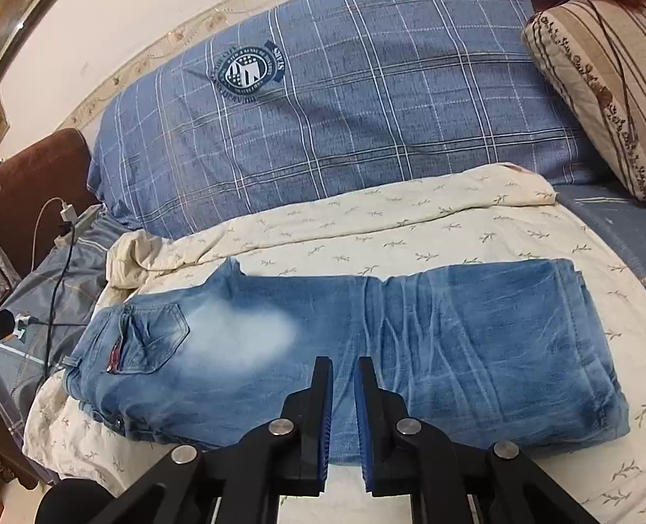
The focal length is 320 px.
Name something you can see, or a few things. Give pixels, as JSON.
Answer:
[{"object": "striped cushion", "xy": [642, 89]}]

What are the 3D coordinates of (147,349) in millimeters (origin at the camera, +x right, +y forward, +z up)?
(-210, 324, -100)

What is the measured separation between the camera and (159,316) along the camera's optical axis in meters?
0.363

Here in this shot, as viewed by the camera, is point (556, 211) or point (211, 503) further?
point (556, 211)

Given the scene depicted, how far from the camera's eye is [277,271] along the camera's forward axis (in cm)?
42.2

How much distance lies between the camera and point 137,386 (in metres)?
0.278

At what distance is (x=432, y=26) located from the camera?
0.426 m

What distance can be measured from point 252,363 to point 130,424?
0.159 metres

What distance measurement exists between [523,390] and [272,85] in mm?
598

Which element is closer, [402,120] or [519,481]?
[519,481]

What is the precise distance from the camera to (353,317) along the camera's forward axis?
0.281m

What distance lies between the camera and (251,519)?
4.5 centimetres

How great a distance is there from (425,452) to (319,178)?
1.738 feet

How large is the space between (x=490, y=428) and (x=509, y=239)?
0.221 metres

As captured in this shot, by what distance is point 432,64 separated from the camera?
0.447 m

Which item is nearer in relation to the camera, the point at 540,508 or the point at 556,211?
the point at 540,508

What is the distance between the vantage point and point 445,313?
9.51 inches

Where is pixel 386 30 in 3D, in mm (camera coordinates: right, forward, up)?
(106, 449, 421)
